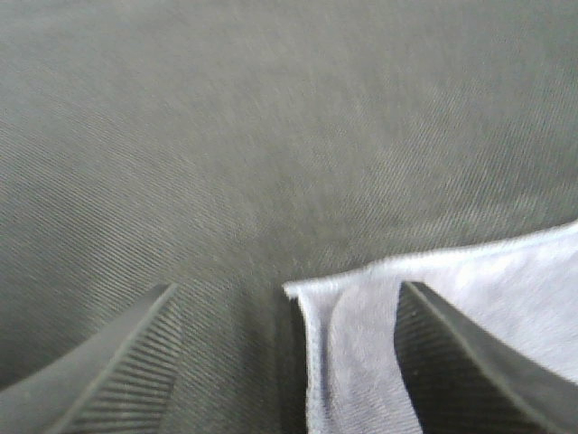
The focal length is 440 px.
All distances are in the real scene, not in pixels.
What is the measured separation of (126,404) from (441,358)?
62mm

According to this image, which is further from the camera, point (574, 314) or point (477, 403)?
point (574, 314)

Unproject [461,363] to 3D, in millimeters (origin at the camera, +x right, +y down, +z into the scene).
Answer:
(32, 31, 84)

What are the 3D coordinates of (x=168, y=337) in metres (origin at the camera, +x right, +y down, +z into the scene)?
(-0.028, 0.034, 0.107)

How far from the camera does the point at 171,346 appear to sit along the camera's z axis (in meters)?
0.11

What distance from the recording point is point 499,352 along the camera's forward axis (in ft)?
0.28

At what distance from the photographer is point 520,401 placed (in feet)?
0.22

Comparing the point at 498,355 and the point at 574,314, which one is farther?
the point at 574,314

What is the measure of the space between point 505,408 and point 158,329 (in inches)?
2.74

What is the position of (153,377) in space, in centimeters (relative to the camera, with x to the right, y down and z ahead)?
(-2.9, 3.9, 9.8)

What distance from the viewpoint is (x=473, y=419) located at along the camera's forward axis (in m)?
0.08

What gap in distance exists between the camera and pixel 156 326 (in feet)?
0.32

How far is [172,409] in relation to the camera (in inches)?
6.60

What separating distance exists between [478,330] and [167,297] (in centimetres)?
6.9

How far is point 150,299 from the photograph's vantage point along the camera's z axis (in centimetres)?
10.4

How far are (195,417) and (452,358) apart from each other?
0.379 feet

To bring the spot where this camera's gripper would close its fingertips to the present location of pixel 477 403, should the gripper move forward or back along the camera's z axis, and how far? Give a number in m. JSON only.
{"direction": "back", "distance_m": 0.044}

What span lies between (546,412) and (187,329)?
0.464ft

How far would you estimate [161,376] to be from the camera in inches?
4.08

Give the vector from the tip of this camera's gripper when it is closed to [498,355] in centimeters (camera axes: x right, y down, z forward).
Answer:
(3.9, -0.3, -3.8)

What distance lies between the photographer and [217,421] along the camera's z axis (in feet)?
0.55

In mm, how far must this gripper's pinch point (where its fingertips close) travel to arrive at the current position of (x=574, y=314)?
125
